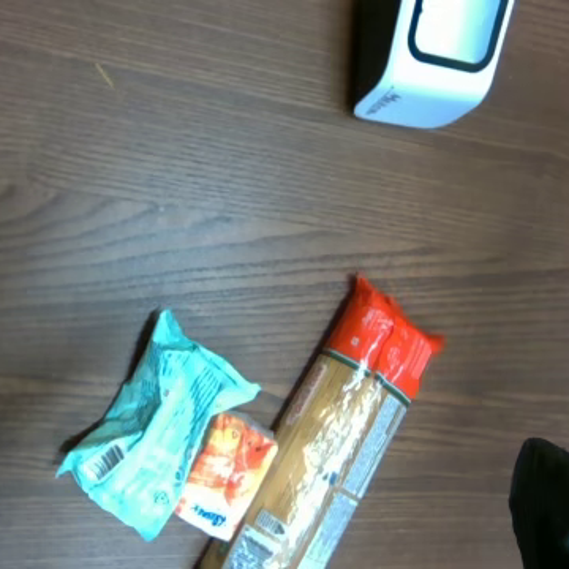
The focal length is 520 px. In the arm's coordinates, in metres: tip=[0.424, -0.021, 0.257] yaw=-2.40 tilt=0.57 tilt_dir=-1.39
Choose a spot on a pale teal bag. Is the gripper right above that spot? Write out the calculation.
Pale teal bag: pixel (128, 463)
Going straight down, the gripper lands at: (102, 341)
Error right in the image: about 0.015 m
Error up in the image: about -0.076 m
Image right, in the arm's axes = (cos(yaw), sin(yaw)) = (cos(-2.40), sin(-2.40)) = (-0.737, -0.675)
Image up, in the arm's axes = (-sin(yaw), cos(yaw)) = (0.675, -0.737)
Move = error right * image right + error up * image up = 0.015 * (-0.737, -0.675) + (-0.076) * (0.675, -0.737) = (-0.062, 0.046) m
New position = tip + move = (0.424, -0.021) + (-0.062, 0.046) = (0.362, 0.025) m
Distance to move = sqrt((-0.062)^2 + 0.046^2) = 0.077 m
Lined up (within 0.02 m)? 0.077 >= 0.02, so no
